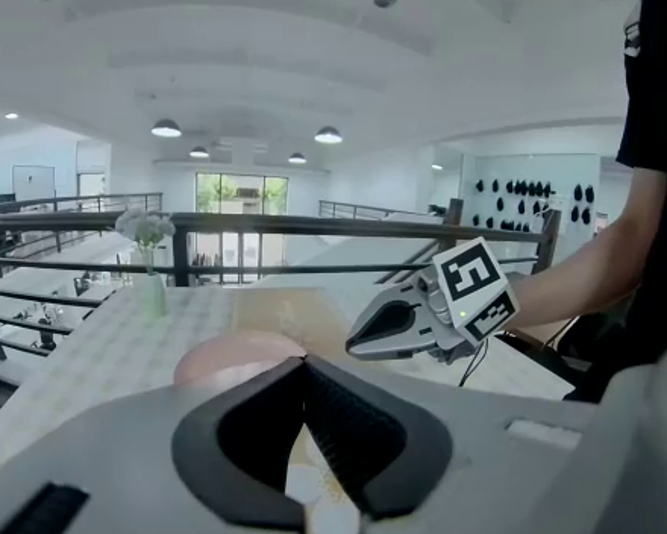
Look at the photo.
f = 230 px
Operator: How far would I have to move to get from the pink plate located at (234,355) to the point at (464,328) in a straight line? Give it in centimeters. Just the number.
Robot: 45.0
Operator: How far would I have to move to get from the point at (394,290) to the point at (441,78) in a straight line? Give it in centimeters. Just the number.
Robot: 388.9
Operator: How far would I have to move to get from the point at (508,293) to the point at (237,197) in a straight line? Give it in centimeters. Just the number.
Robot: 630.5
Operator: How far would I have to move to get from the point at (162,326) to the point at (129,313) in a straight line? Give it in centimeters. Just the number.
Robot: 14.4
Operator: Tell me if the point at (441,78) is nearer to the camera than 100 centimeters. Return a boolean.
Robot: False
